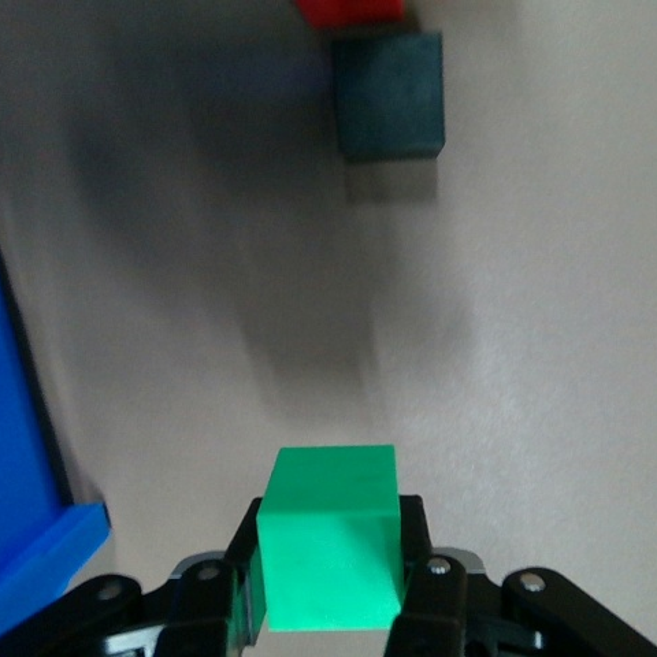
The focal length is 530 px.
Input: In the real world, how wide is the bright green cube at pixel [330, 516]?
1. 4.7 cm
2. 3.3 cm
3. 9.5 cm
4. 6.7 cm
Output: 2.
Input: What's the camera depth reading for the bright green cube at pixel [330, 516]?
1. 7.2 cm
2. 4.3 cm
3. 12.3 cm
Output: 3.
